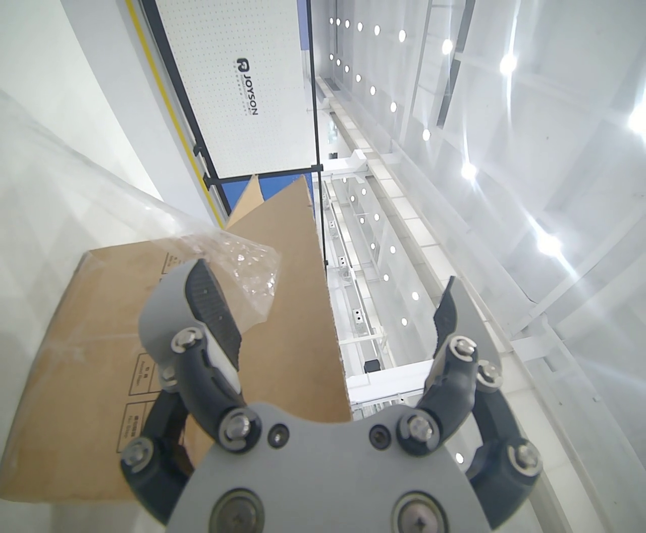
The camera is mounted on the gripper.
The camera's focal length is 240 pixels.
From where the picture was taken, pixel column 132, row 328 is about twenty-one centimetres away.
From where the picture was taken, pixel column 300, row 55 is about one hundred seventy-three centimetres away.
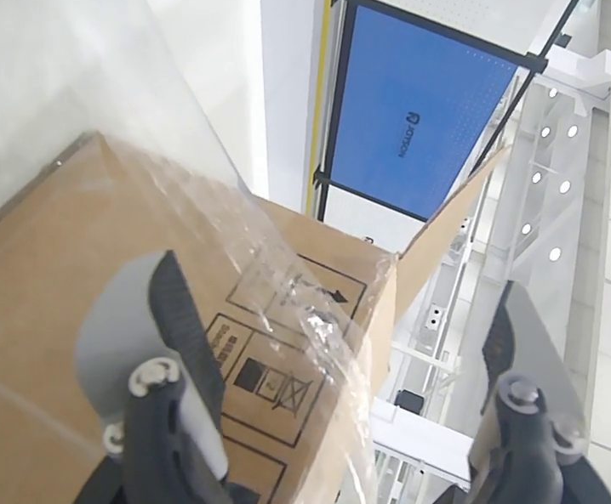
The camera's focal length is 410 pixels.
From where the picture was taken, pixel column 495, row 87 is about two hundred fifteen centimetres away.
From where the picture was taken, pixel column 323, row 140 is about three hundred nine centimetres away.
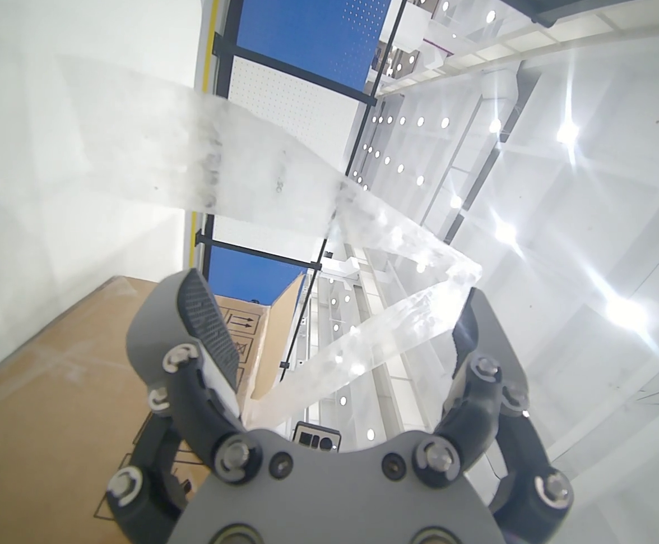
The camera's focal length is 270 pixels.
From where the picture was taken, pixel column 116, row 253 is about twenty-six centimetres away.
From where the picture was taken, pixel column 154, row 322 is about nine centimetres away.
